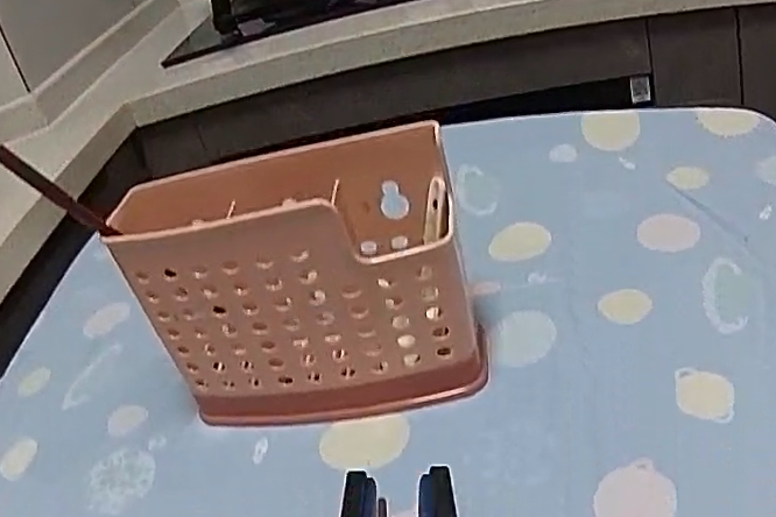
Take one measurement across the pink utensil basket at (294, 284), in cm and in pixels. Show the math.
Real span ≈ 16.0 cm
Opposite edges: (267, 155), (321, 421)
Span in the image = √((321 − 267)² + (421 − 155)²) = 271 px
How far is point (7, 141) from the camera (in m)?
0.923
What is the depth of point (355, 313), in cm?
38.6
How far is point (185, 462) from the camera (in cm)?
43.0
